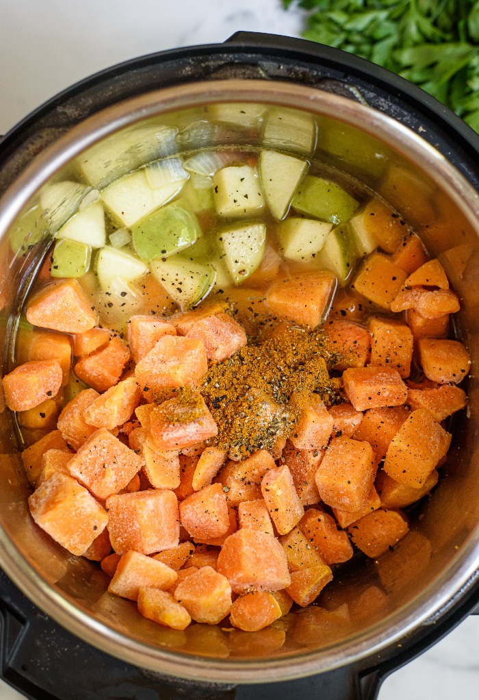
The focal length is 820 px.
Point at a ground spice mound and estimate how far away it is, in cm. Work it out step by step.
Position in the image: (267, 388)
Opposite edges: (211, 440), (327, 341)
Span in pixels = √((327 − 211)² + (440 − 341)²) = 153 px
Actual span ≈ 6.9 cm
Depth = focal length × actual span ÷ span in pixels = 820 × 6.9 ÷ 153 = 37.0 cm
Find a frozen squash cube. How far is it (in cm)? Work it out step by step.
Position in the image: (68, 512)
Opposite edges: (40, 485), (94, 539)
Span in pixels = √((94 − 40)² + (539 − 485)²) = 76 px
Actual span ≈ 3.2 cm
Depth = focal length × actual span ÷ span in pixels = 820 × 3.2 ÷ 76 = 34.5 cm
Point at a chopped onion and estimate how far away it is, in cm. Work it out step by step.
Position in the image: (165, 172)
Opposite edges: (146, 176), (185, 169)
Span in pixels = √((185 − 146)² + (176 − 169)²) = 40 px
Actual span ≈ 1.8 cm
Depth = focal length × actual span ÷ span in pixels = 820 × 1.8 ÷ 40 = 36.9 cm
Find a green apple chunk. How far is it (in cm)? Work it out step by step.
Position in the image: (280, 179)
Opposite edges: (279, 218), (280, 153)
Span in pixels = √((280 − 279)² + (218 − 153)²) = 65 px
Actual span ≈ 3.1 cm
Depth = focal length × actual span ÷ span in pixels = 820 × 3.1 ÷ 65 = 39.1 cm
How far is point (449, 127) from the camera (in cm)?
32.5
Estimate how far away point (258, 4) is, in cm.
41.4
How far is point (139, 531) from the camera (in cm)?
34.8
